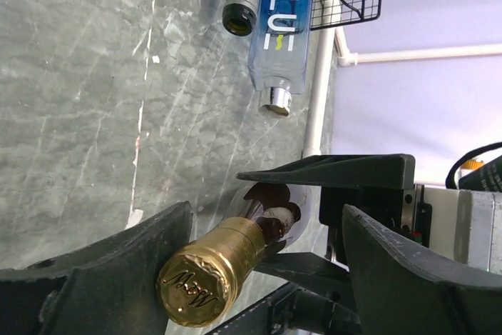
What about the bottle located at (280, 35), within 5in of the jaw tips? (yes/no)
no
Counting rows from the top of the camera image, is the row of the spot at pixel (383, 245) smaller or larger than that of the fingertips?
larger
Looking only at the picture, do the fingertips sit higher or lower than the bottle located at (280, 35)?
lower
